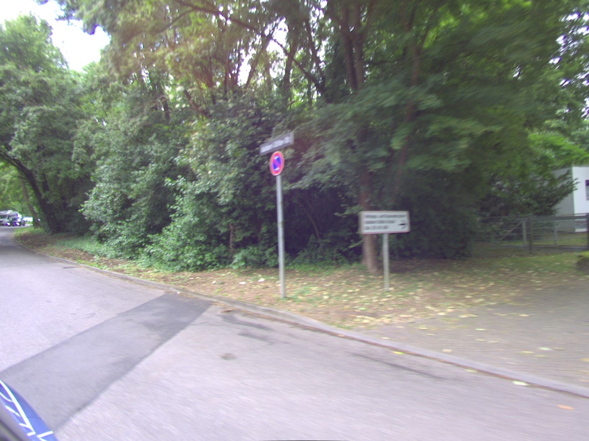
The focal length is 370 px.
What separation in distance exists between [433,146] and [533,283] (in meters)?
3.78

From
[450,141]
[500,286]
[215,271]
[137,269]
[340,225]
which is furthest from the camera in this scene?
[137,269]

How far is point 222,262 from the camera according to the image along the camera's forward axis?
11.1 meters

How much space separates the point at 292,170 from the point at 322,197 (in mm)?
1775

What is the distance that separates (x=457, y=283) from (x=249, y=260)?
578cm

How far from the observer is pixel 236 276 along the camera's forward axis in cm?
934

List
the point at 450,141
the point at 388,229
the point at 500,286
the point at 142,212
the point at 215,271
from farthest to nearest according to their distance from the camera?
the point at 142,212, the point at 215,271, the point at 500,286, the point at 388,229, the point at 450,141

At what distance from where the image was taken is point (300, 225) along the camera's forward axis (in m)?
12.9

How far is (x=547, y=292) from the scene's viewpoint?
6.95m

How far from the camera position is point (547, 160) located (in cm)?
1248

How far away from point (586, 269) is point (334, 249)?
20.7ft

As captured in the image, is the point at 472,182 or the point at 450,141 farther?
the point at 472,182

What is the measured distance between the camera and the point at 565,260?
33.2 feet

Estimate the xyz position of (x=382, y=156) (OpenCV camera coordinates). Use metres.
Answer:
(1.58, -1.11, 6.51)

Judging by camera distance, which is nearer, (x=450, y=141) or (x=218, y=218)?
(x=450, y=141)

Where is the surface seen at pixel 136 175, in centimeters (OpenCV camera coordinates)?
(-604, -167, 1425)

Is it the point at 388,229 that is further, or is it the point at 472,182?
the point at 472,182

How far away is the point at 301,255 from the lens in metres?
11.8

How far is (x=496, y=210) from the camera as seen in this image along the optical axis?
19.0 m

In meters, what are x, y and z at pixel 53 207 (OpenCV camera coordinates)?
(-18.13, -0.99, 28.27)

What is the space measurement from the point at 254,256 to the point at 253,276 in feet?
3.62

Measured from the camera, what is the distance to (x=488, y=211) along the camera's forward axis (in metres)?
19.4

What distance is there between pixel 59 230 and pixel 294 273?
26098mm
